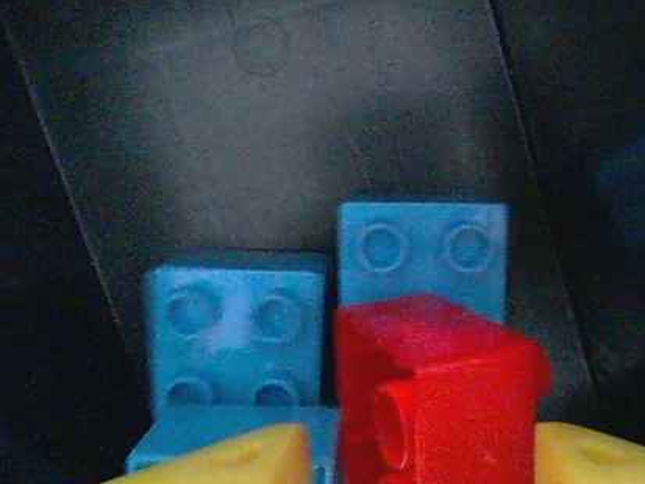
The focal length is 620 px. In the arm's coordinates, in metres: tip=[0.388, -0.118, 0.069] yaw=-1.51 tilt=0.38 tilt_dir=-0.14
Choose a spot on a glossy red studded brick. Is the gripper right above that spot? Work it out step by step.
Glossy red studded brick: pixel (433, 441)
Where the gripper would land: (421, 455)
Gap right in the picture ≈ 0.000 m
Gap up in the picture ≈ 0.007 m
Picture right, in the arm's axes = (cos(yaw), sin(yaw)) = (cos(-1.51), sin(-1.51)) = (0.061, -0.998)
Picture up, in the arm's axes = (-sin(yaw), cos(yaw)) = (0.998, 0.061)
Move = gap right × picture right + gap up × picture up = 0.000 × (0.061, -0.998) + 0.007 × (0.998, 0.061) = (0.007, 0.000) m
Target = tip + move = (0.388, -0.118) + (0.007, 0.000) = (0.395, -0.118) m
Distance to move = √(0.007² + 0.000²) = 0.007 m
Lined up (within 0.02 m)? 0.007 < 0.02, so yes
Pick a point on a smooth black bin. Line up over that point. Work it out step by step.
Smooth black bin: pixel (239, 81)
Where the gripper would land: (421, 455)
Gap right in the picture ≈ -0.034 m
Gap up in the picture ≈ 0.062 m
Picture right, in the arm's axes = (cos(yaw), sin(yaw)) = (cos(-1.51), sin(-1.51)) = (0.061, -0.998)
Picture up, in the arm's axes = (-sin(yaw), cos(yaw)) = (0.998, 0.061)
Move = gap right × picture right + gap up × picture up = -0.034 × (0.061, -0.998) + 0.062 × (0.998, 0.061) = (0.060, 0.038) m
Target = tip + move = (0.388, -0.118) + (0.060, 0.038) = (0.448, -0.080) m
Distance to move = √(0.060² + 0.038²) = 0.071 m
Lined up before the move (within 0.02 m)? 0.071 ≥ 0.02, so no
